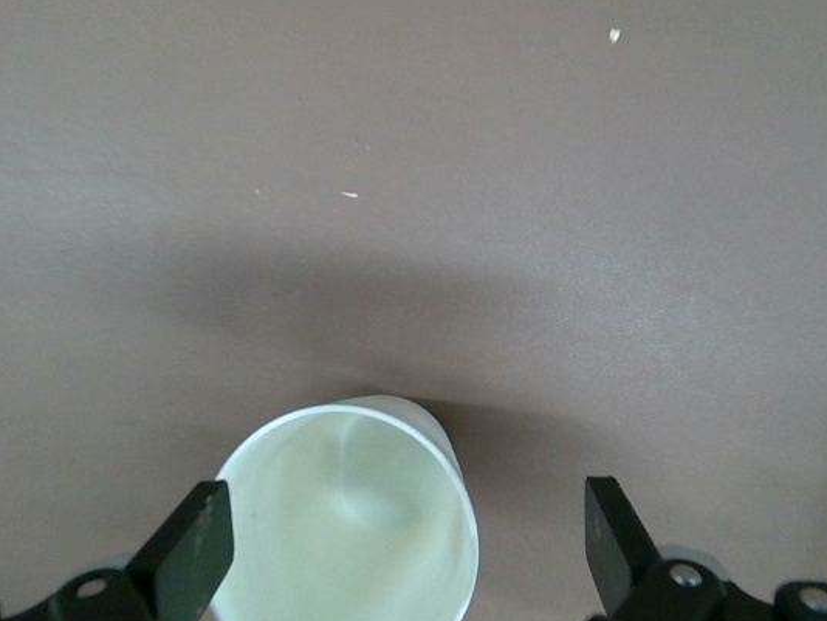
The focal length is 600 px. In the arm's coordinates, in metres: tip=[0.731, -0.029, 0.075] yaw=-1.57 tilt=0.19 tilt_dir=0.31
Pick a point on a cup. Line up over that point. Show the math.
Cup: pixel (356, 536)
Spot straight below the gripper: (430, 431)
Offset right in the image ≈ -0.029 m
Offset up in the image ≈ -0.039 m
Image right, in the arm's axes = (cos(yaw), sin(yaw)) = (cos(-1.57), sin(-1.57)) = (0.001, -1.000)
Image up, in the arm's axes = (-sin(yaw), cos(yaw)) = (1.000, 0.001)
Move = offset right × image right + offset up × image up = -0.029 × (0.001, -1.000) + (-0.039) × (1.000, 0.001) = (-0.039, 0.029) m
Goal = tip + move = (0.731, -0.029) + (-0.039, 0.029) = (0.692, 0.000) m
Length of the move = √((-0.039)² + 0.029²) = 0.049 m
Already lined up (within 0.02 m)? 0.049 ≥ 0.02, so no
